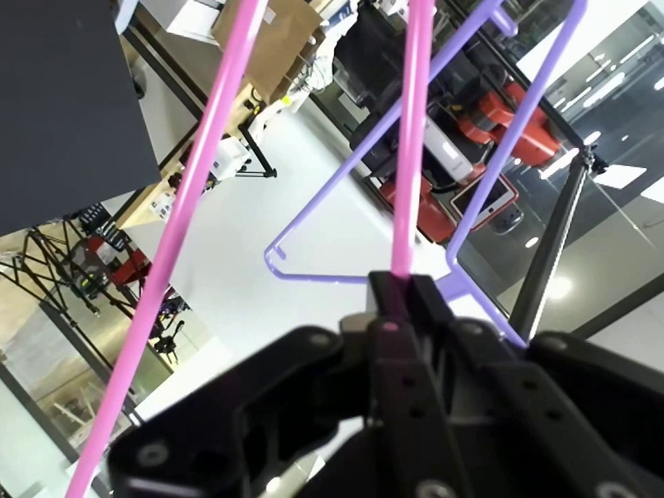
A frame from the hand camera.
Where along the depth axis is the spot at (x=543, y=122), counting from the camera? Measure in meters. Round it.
2.5 m
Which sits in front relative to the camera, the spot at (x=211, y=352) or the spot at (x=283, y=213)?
The spot at (x=283, y=213)
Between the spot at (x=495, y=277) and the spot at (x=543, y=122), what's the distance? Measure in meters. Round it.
1.5 m
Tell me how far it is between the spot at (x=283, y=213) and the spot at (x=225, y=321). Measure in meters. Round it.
0.7 m
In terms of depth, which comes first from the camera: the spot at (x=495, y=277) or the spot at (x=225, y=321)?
The spot at (x=225, y=321)
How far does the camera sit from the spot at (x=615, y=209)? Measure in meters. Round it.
4.0 m
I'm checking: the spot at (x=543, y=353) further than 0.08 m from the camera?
Yes
